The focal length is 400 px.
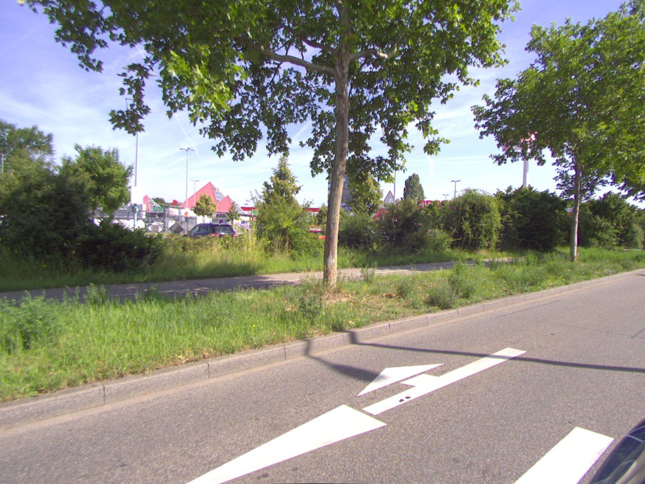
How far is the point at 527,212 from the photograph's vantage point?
30520 millimetres

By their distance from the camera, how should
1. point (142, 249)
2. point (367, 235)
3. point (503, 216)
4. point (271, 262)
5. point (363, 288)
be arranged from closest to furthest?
point (363, 288) → point (142, 249) → point (271, 262) → point (367, 235) → point (503, 216)

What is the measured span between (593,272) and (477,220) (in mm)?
11218

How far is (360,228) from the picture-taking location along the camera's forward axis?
63.4 ft

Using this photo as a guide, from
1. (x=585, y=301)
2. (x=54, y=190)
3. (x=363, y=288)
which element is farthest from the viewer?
(x=54, y=190)

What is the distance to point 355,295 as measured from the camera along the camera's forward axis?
779cm

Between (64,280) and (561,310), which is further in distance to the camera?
(64,280)

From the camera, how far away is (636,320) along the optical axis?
7214 mm

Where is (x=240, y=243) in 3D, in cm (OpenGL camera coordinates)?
(-330, -4, -1602)

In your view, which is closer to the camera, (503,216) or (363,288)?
(363,288)

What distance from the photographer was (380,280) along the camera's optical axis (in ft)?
34.1

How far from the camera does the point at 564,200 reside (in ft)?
107

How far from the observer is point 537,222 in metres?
30.8

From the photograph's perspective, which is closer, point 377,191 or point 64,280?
point 64,280

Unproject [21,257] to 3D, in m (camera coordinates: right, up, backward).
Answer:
(-8.28, -0.42, -10.89)

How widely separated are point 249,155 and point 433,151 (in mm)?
4855

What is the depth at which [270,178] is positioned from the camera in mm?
25415

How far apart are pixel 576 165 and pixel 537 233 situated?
14.7 metres

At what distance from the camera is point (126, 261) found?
1209 centimetres

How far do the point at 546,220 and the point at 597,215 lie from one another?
22.7m

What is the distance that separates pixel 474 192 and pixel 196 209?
33.8 m

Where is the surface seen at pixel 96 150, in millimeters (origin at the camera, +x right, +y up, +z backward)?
(-17258, 6702, -30289)

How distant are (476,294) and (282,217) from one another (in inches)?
360
